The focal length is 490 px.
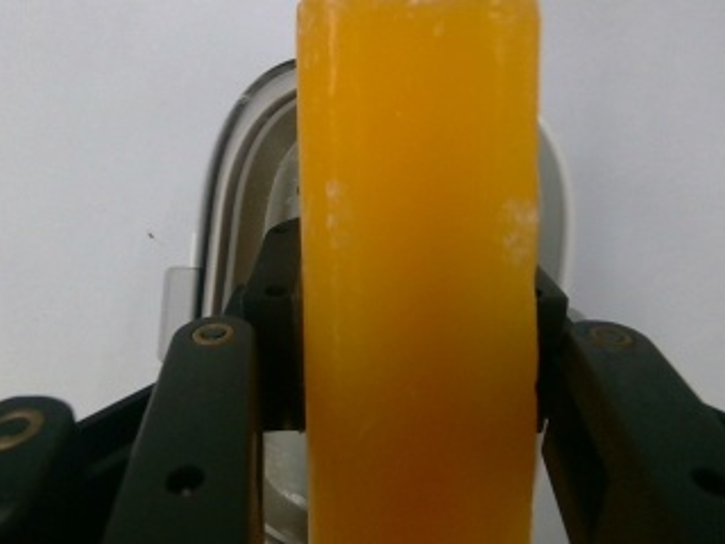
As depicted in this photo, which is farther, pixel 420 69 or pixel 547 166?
pixel 547 166

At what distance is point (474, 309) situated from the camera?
7.2 cm

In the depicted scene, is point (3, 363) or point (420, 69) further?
point (3, 363)

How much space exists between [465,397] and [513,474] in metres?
0.014

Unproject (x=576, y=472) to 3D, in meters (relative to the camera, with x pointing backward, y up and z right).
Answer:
(-0.073, -0.030, 0.031)

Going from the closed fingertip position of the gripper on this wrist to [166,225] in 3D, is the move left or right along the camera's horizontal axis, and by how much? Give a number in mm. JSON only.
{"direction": "left", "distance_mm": 71}

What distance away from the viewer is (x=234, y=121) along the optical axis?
0.167 metres

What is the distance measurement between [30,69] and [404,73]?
0.560ft

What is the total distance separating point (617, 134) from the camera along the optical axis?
0.165m

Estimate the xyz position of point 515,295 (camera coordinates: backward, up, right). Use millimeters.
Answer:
(-73, -4, 23)

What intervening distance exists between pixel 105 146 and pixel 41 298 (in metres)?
0.059

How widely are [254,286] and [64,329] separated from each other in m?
0.121

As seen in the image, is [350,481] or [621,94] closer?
[350,481]

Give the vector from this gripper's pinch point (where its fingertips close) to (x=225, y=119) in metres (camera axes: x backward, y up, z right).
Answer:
(-0.064, 0.049, -0.051)

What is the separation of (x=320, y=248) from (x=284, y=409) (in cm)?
3.1

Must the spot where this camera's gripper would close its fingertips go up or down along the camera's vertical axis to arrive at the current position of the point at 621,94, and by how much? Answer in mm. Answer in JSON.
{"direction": "up", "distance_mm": 55}

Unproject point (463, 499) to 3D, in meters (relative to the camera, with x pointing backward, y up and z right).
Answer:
(-0.073, -0.034, 0.015)

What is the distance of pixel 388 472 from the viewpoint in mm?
72

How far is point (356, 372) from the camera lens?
72 mm

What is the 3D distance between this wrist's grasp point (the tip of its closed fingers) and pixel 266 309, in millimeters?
32

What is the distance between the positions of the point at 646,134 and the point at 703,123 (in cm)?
1.9

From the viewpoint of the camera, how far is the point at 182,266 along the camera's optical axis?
0.171 m

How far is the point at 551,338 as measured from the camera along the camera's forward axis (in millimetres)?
81

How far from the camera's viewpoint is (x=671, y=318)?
16.4 cm

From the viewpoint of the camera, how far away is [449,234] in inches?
2.79
